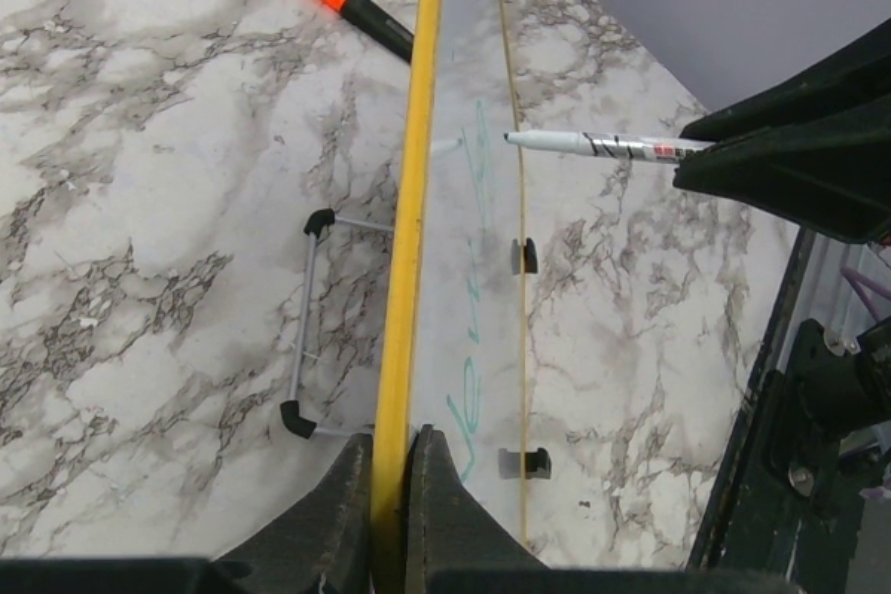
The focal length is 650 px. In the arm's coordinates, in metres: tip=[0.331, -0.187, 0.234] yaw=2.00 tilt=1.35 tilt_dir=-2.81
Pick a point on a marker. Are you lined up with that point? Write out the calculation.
Marker: at (571, 142)
Where the gripper would land if lowered straight down: (240, 576)
Offset right in the image ~ 0.086 m
Offset up in the image ~ 0.152 m
Image right, in the arm's axes = (cos(yaw), sin(yaw)) = (cos(2.00), sin(2.00)) = (-0.416, 0.909)
Image up, in the arm's axes = (-sin(yaw), cos(yaw)) = (-0.909, -0.416)
Move = offset right * image right + offset up * image up = 0.086 * (-0.416, 0.909) + 0.152 * (-0.909, -0.416) = (-0.174, 0.015) m
Goal = tip + move = (0.331, -0.187) + (-0.174, 0.015) = (0.157, -0.172) m
Distance to move = sqrt((-0.174)**2 + 0.015**2) = 0.175 m
Lined up (within 0.02 m)? 0.175 >= 0.02, so no
